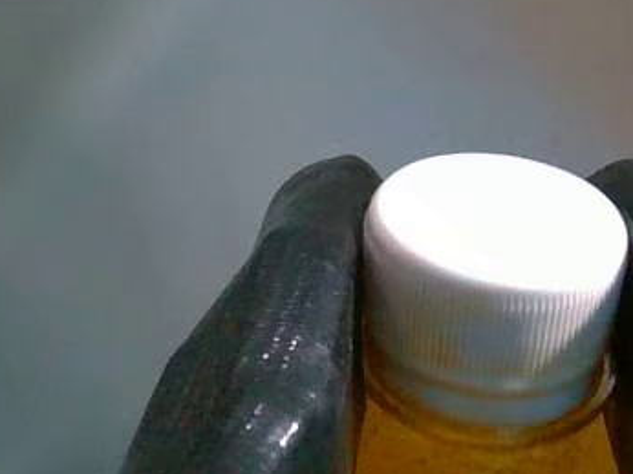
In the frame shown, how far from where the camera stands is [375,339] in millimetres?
77

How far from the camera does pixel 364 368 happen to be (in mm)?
79

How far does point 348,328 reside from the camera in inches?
2.71

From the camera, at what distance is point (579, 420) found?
2.93 inches

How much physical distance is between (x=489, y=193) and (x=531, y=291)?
16mm

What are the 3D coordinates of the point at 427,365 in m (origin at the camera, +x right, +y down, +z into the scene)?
(0.011, 0.012, 0.073)

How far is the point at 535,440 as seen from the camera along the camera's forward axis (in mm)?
74

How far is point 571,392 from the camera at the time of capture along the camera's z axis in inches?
2.87

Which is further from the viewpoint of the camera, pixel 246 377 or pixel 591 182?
pixel 591 182

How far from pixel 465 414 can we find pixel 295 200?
0.030 meters

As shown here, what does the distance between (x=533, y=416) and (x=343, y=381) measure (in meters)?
0.022

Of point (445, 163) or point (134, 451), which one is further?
point (445, 163)

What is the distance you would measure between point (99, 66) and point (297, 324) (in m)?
0.209

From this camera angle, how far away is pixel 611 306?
71mm

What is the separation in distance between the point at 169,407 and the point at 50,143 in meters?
0.219

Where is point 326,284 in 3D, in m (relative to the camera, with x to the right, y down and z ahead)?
(0.001, 0.004, 0.069)

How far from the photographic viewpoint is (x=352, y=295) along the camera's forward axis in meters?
0.072

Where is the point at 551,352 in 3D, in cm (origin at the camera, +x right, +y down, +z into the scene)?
(2.3, 1.1, 7.0)

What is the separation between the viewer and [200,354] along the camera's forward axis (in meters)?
0.065
